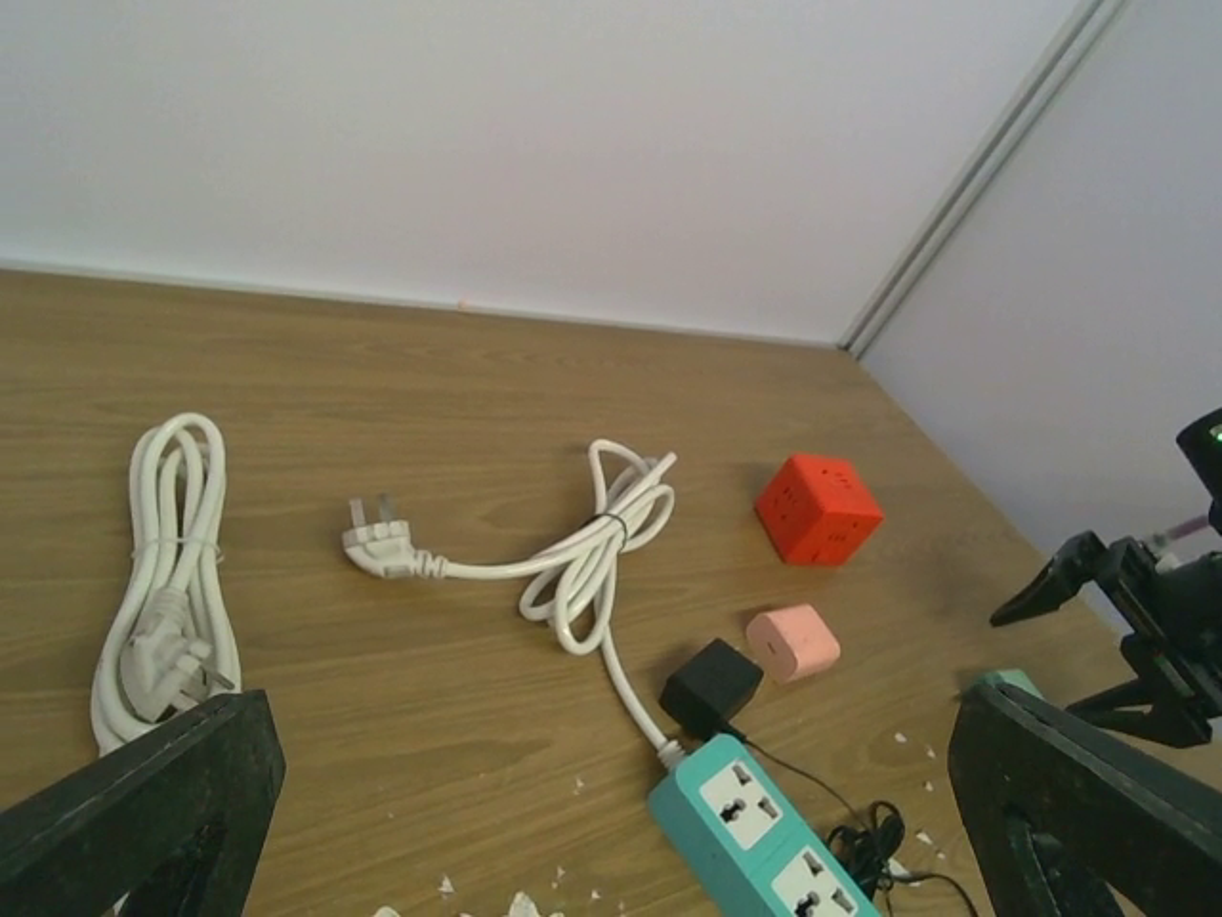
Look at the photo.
Along its longest axis, how long is the small black adapter at column 715, row 682? Roughly is fine. 5 centimetres, roughly.
As seen in the photo, which lies farther from the camera: the teal power strip at column 757, row 858 or the small black adapter at column 715, row 682? The more distant is the small black adapter.
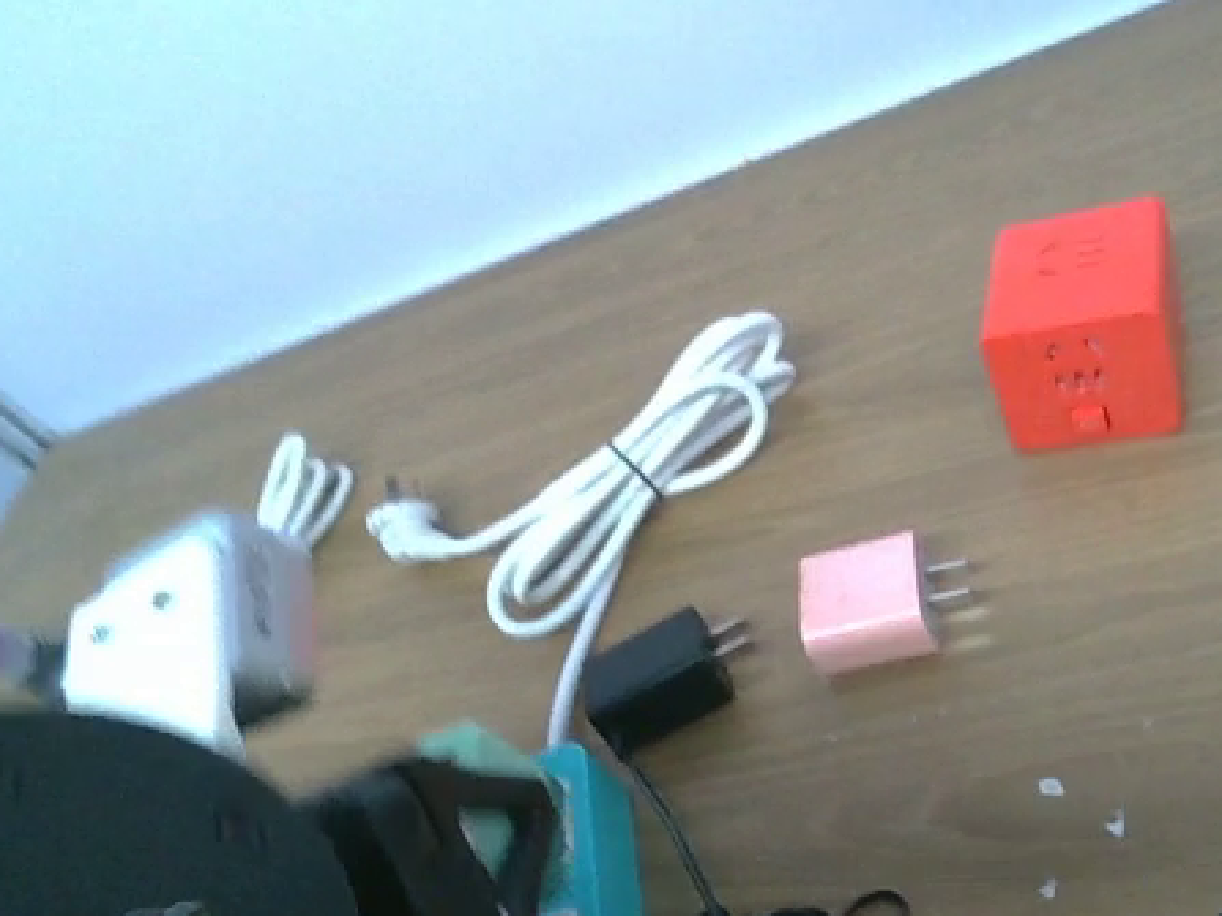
Along its longest axis, how long is the plug at column 660, row 682? Roughly is fine. 7 centimetres, roughly.
